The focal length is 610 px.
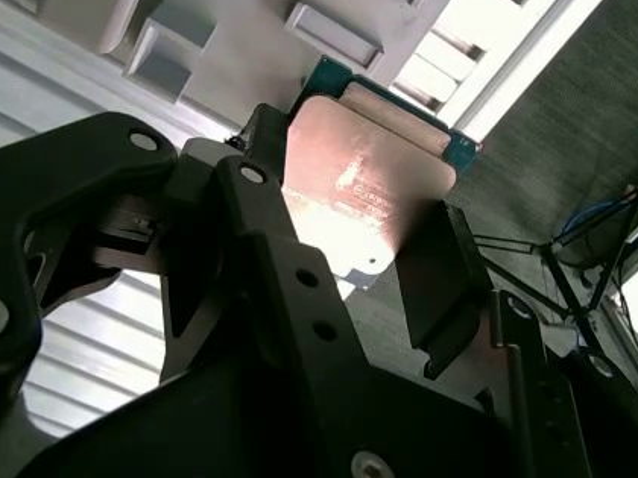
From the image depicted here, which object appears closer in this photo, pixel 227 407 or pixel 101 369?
pixel 227 407

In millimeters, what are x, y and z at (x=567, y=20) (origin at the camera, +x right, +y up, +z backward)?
(146, 129, -350)

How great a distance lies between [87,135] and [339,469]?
0.221 ft

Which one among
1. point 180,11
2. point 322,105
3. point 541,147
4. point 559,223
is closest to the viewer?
point 322,105

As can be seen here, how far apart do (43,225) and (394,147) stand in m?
0.08

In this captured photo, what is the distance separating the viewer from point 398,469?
0.221 feet

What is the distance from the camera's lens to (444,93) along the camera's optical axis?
1.236 ft

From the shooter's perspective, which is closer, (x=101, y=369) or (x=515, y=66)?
(x=515, y=66)

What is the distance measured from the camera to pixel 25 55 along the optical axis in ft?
1.20

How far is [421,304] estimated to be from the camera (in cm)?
14.1

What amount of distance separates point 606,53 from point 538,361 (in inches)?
50.67

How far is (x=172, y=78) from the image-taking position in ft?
1.14

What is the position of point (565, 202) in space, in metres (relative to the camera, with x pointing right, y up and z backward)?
(0.578, 0.086, -1.414)

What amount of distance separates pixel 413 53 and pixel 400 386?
306mm

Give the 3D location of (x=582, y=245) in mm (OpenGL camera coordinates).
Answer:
(632, -14, -1449)

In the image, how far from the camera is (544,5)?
0.34m

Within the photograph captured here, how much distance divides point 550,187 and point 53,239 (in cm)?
143.0

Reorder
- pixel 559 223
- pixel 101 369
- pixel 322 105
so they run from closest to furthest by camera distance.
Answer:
pixel 322 105, pixel 101 369, pixel 559 223

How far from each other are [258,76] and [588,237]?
4.111 feet

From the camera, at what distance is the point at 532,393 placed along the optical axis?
0.09m

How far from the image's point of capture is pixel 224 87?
369mm

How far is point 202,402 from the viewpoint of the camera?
0.07 metres
